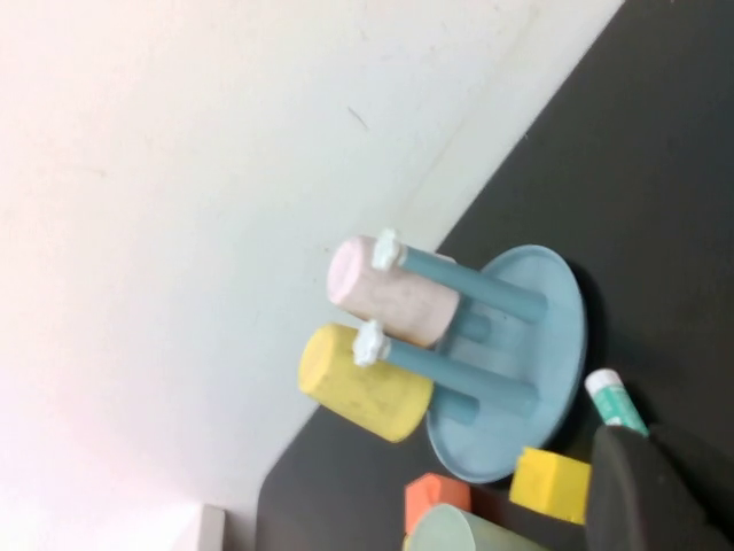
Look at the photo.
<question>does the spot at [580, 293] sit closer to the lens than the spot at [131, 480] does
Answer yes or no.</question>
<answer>Yes</answer>
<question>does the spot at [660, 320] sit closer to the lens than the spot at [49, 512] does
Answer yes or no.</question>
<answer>Yes</answer>
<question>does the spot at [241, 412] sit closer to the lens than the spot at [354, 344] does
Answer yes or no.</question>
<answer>No</answer>
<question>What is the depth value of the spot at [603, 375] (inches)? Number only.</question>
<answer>14.2</answer>
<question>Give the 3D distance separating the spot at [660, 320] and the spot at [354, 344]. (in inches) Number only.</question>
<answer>6.4</answer>
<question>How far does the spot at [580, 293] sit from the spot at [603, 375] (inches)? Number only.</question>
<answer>2.4</answer>
